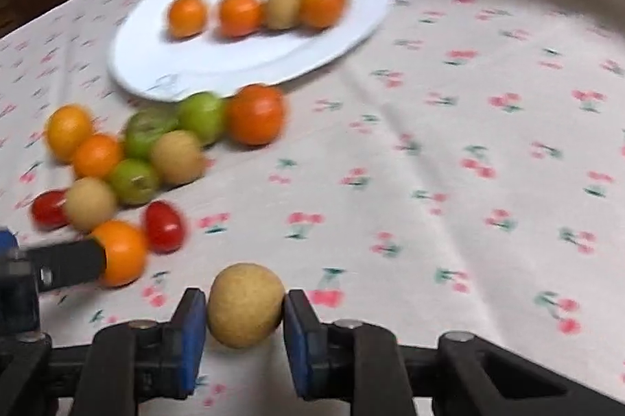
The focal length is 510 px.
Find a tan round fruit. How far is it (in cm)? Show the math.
Location: (245, 305)
Edges: (236, 349), (252, 263)
Span in pixels = sqrt((252 - 236)**2 + (349 - 263)**2) = 87 px
Actual span ~ 2.6 cm
Depth = focal length * actual span / span in pixels = 510 * 2.6 / 87 = 15.2 cm
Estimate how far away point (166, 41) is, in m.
0.357
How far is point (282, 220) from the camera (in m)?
0.225
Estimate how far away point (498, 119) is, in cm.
21.7
